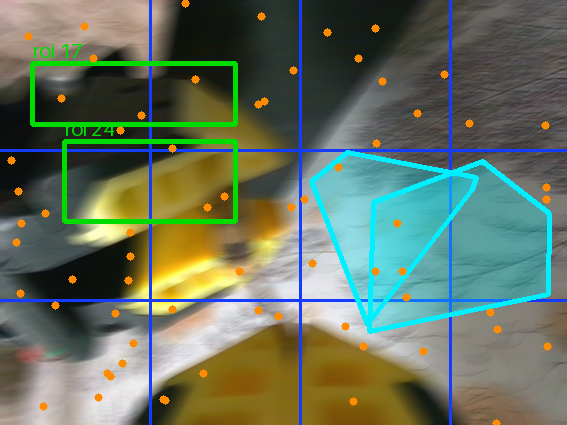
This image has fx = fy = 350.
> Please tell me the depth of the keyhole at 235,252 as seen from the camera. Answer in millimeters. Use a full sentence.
The keyhole at 235,252 has a depth from the camera of 111 millimetres.
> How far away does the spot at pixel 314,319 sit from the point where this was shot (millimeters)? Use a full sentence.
The depth of the spot at pixel 314,319 is 205 millimetres.
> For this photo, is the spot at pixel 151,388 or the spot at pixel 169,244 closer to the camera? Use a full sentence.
Of the spot at pixel 151,388 and the spot at pixel 169,244, the lower depth value goes to the spot at pixel 169,244.
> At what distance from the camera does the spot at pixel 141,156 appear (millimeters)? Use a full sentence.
From where the picture was taken, the spot at pixel 141,156 is about 88 millimetres away.
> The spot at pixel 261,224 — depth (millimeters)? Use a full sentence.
The distance from the camera to the spot at pixel 261,224 is 135 millimetres.
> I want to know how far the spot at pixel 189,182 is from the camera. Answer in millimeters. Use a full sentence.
Measured from the camera, the spot at pixel 189,182 is 100 millimetres away.
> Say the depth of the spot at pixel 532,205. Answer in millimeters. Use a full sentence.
The z-distance from the camera to the spot at pixel 532,205 is 142 millimetres.
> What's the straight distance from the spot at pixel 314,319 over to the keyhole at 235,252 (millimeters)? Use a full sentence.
In the real scene, the spot at pixel 314,319 and the keyhole at 235,252 are separated by 112 millimetres, point to point.
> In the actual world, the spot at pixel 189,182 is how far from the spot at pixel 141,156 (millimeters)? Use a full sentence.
The actual distance between the spot at pixel 189,182 and the spot at pixel 141,156 is close to 16 millimetres.
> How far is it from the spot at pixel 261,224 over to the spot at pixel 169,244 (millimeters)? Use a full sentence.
distance from the spot at pixel 261,224 to the spot at pixel 169,244 is roughly 34 millimetres
